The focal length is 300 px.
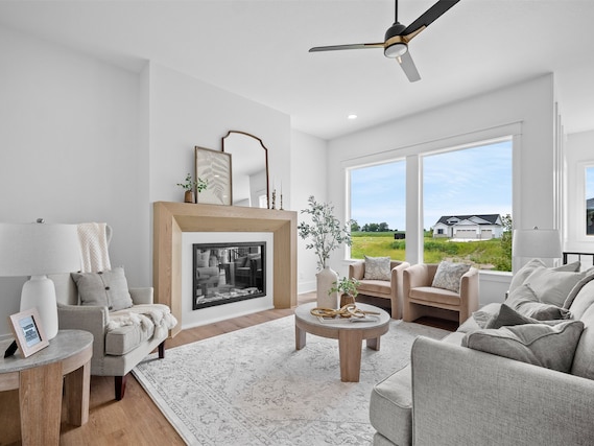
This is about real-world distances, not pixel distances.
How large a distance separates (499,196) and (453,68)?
1.78 m

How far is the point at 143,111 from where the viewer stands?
3445mm

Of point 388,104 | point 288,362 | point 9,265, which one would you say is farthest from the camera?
point 388,104

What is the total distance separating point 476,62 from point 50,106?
14.5 feet

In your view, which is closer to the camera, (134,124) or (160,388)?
(160,388)

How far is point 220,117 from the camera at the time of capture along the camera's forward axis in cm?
391

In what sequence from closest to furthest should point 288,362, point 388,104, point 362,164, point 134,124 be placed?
1. point 288,362
2. point 134,124
3. point 388,104
4. point 362,164

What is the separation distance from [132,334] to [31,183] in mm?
1966

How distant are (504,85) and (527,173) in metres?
1.14

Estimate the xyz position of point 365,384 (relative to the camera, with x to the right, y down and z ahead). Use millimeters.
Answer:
(507, 1189, 2228)

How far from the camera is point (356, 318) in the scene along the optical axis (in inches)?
98.6

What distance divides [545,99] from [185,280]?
15.3ft

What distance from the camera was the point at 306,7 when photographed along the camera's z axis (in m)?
2.51

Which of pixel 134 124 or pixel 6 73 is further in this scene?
pixel 134 124

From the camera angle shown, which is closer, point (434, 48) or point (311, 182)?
point (434, 48)

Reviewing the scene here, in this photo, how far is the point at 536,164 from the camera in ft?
11.7

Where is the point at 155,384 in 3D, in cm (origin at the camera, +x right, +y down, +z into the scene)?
(-104, 119, 223)

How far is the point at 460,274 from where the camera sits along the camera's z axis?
12.0ft

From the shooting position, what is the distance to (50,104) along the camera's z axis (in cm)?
303

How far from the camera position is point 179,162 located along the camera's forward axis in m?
3.50

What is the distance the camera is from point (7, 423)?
71.7 inches

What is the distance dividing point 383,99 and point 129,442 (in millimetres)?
4414

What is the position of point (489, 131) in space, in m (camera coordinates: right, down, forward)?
(2.51, -1.20, 3.96)
